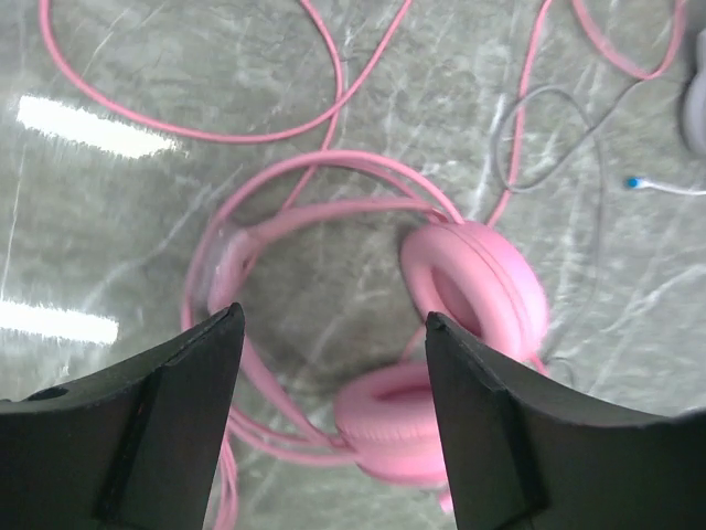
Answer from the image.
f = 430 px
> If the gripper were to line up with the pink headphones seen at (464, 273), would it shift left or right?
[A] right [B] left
A
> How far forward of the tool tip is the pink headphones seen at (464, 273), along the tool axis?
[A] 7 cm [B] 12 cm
A
